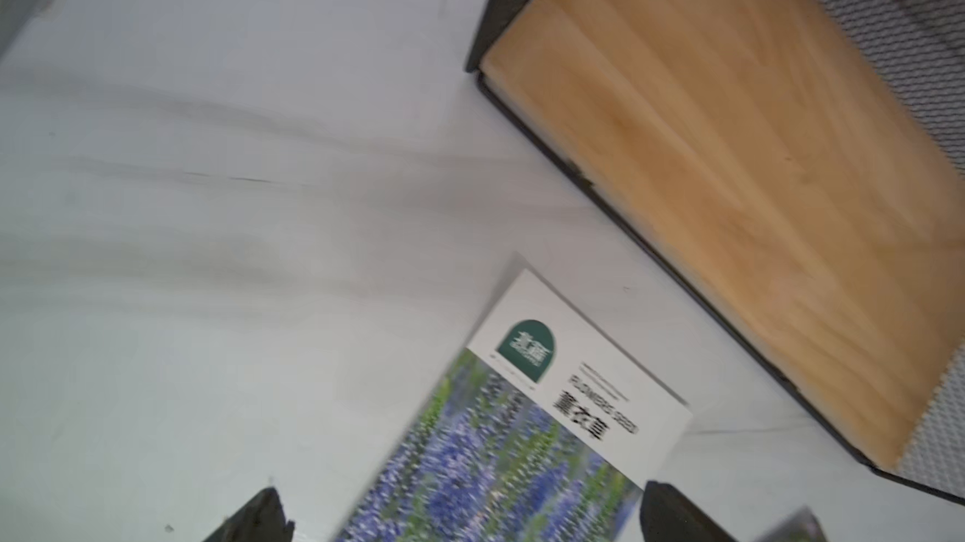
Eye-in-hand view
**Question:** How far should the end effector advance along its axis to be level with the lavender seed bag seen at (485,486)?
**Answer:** 50 mm

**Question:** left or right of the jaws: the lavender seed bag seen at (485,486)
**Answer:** right

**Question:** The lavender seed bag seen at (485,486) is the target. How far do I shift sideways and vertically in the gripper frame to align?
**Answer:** 17 mm right, 63 mm down

